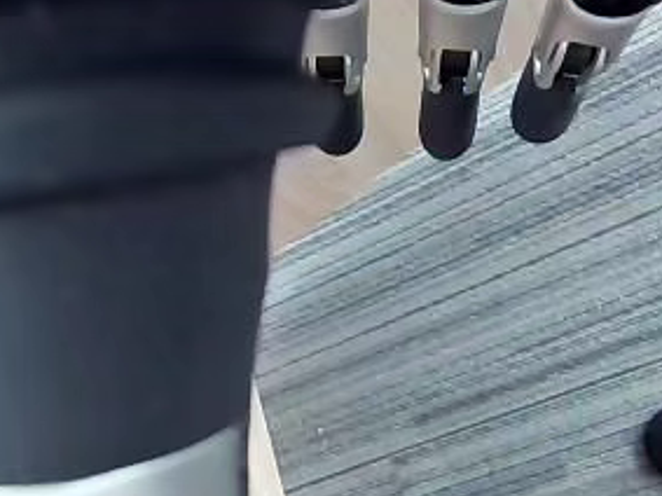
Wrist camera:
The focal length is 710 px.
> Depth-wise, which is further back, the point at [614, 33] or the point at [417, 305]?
The point at [417, 305].
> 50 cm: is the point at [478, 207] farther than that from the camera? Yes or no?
Yes.
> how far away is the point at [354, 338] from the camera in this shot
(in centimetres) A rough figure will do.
~68 cm.
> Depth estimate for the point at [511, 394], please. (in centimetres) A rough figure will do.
~60 cm.
